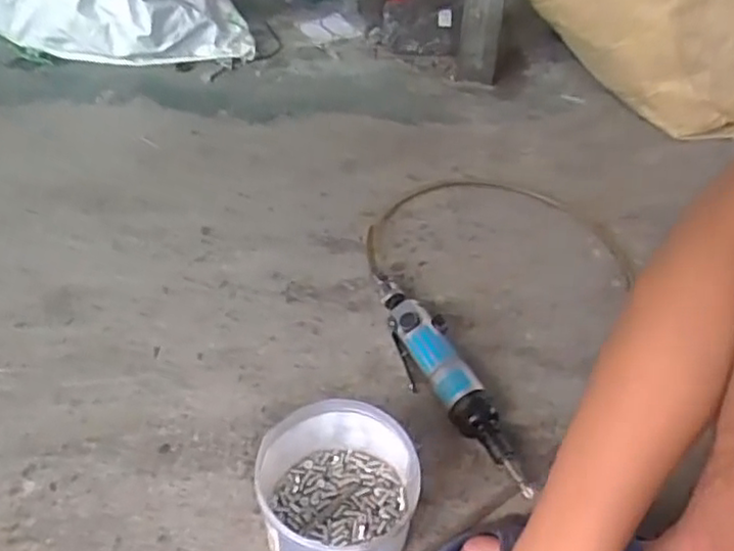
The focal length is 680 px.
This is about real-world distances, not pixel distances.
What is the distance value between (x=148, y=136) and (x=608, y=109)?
26.15 inches

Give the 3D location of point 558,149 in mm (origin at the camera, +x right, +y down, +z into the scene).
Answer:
(265, -173, 932)

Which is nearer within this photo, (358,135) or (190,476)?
(190,476)

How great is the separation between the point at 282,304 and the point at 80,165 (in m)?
0.356

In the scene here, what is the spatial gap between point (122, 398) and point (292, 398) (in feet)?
0.511

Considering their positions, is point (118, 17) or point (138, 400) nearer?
point (138, 400)

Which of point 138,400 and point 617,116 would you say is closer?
point 138,400

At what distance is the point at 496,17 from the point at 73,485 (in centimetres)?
80.7

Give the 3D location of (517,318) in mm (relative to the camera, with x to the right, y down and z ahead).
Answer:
(157, 45, 704)

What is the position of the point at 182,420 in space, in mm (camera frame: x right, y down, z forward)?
(-164, 129, 609)

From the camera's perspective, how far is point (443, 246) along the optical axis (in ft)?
2.527

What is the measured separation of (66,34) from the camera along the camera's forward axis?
1029 mm

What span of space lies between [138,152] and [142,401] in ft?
1.287

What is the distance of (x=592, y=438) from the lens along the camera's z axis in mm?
364

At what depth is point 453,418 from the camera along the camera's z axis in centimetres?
59.3

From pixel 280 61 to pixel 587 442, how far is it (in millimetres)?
857

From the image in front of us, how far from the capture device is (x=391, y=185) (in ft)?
2.832

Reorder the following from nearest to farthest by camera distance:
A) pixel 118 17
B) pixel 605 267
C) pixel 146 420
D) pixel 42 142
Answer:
pixel 146 420 < pixel 605 267 < pixel 42 142 < pixel 118 17

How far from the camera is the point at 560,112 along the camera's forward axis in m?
1.007

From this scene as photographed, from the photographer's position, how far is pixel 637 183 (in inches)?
34.28

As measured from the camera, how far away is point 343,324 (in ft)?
2.281

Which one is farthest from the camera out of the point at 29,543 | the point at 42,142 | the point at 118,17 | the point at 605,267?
the point at 118,17

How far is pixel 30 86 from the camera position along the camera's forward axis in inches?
39.81
